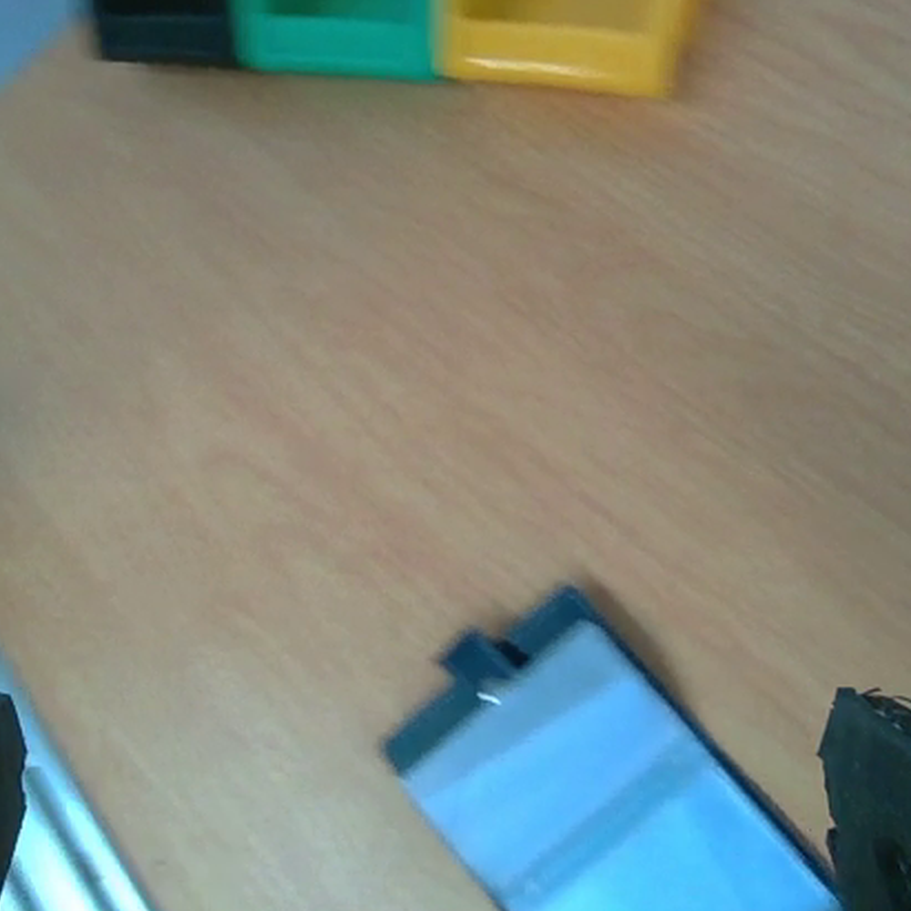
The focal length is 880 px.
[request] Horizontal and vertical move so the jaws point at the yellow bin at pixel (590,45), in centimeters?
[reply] 8.1 cm right / 5.8 cm up
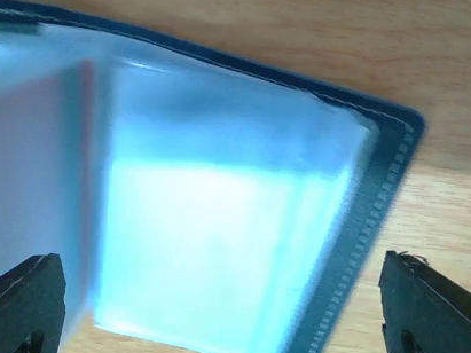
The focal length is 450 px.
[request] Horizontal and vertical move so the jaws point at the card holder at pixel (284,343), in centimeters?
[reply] 2.0 cm right / 5.7 cm down
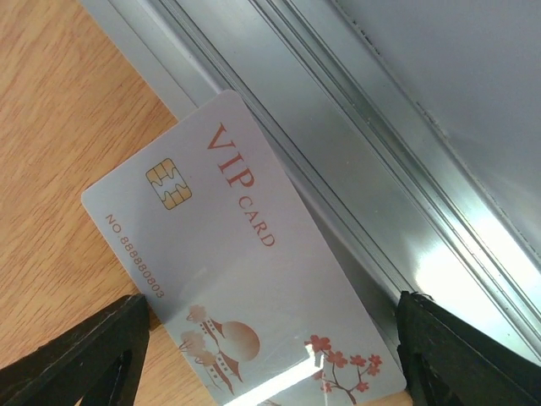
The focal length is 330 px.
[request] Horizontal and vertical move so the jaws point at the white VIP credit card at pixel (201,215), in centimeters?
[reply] 1.8 cm left / 3.2 cm up
